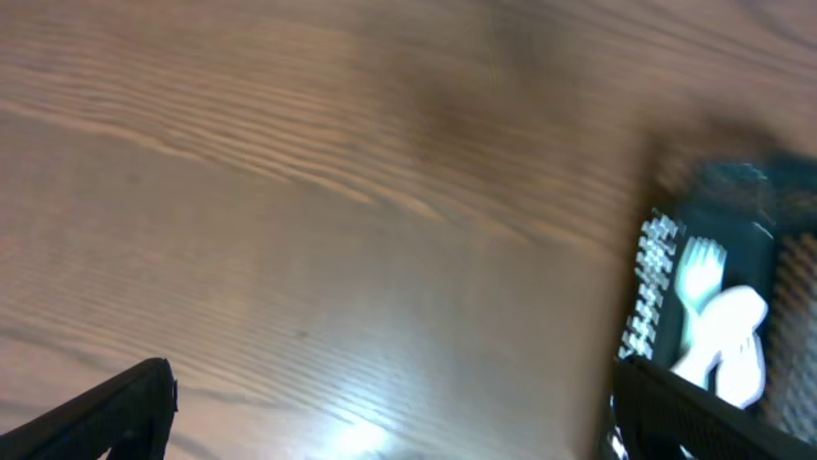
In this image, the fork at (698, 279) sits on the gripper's right.
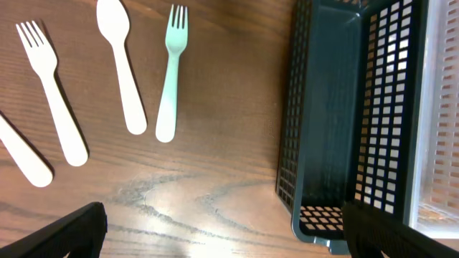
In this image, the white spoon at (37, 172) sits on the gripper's left.
